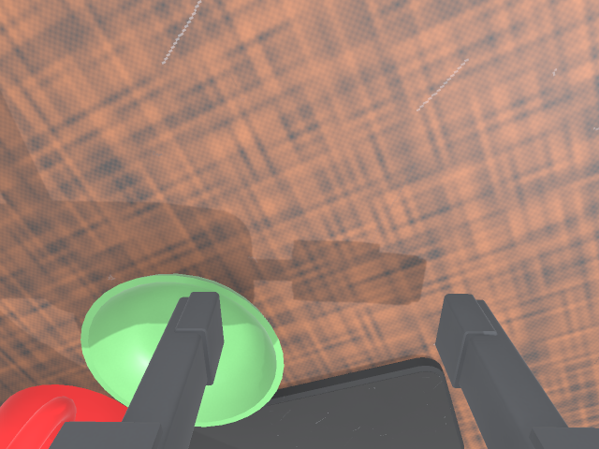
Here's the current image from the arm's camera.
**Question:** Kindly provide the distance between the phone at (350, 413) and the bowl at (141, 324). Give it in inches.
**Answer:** 4.3 inches

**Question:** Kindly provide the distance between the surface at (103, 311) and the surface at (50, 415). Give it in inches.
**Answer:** 1.8 inches

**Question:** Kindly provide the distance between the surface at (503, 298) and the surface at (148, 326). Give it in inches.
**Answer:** 6.2 inches

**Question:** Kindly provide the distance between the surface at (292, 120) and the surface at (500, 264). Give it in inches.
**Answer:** 4.1 inches

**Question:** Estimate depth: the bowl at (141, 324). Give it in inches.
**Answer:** 7.1 inches

